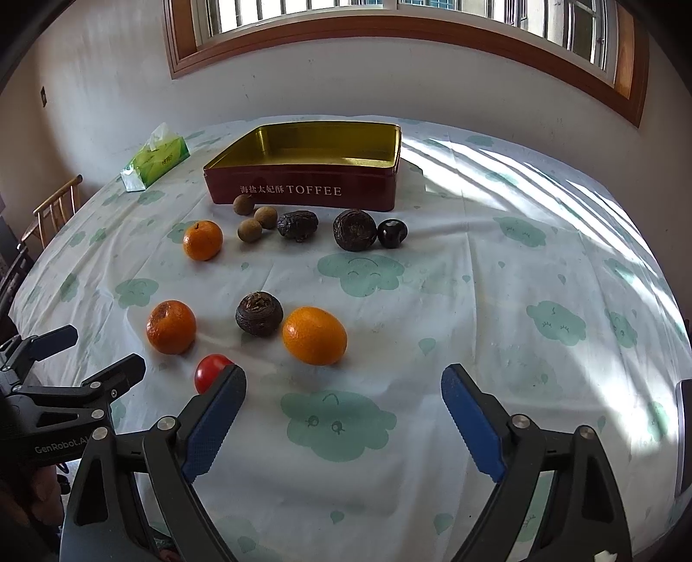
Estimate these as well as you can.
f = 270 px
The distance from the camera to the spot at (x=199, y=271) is 22.9 cm.
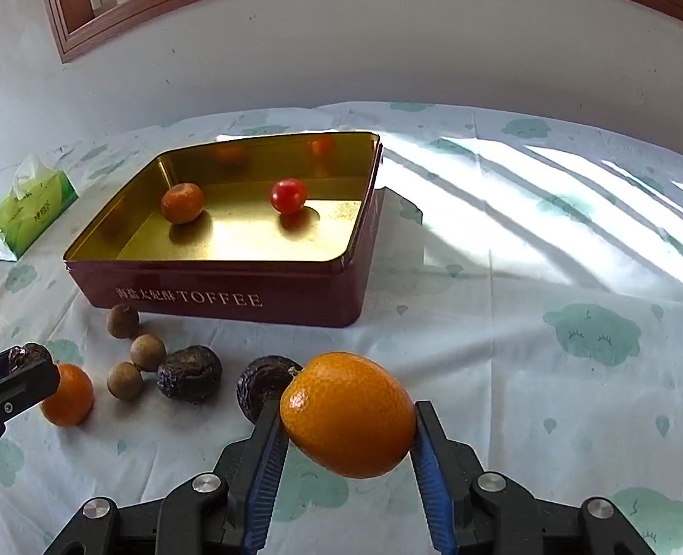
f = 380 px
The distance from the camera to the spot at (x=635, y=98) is 44.6 cm.
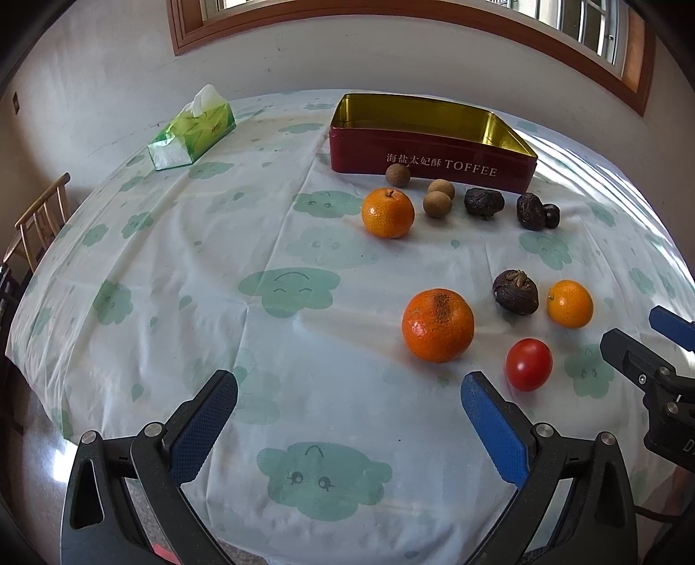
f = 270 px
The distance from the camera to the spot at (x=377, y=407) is 13.5 cm.
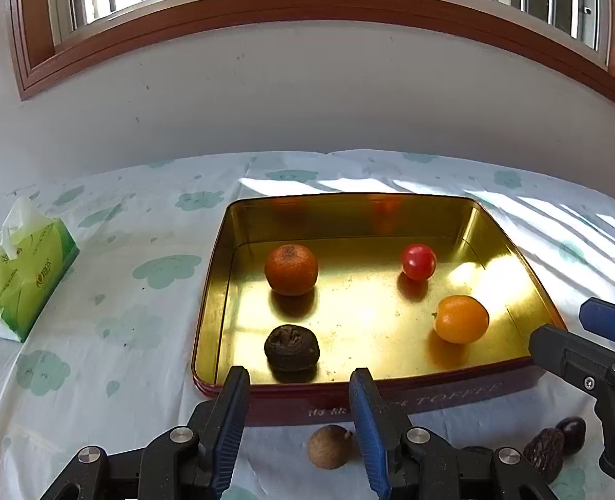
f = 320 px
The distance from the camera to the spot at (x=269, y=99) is 54.6 cm.
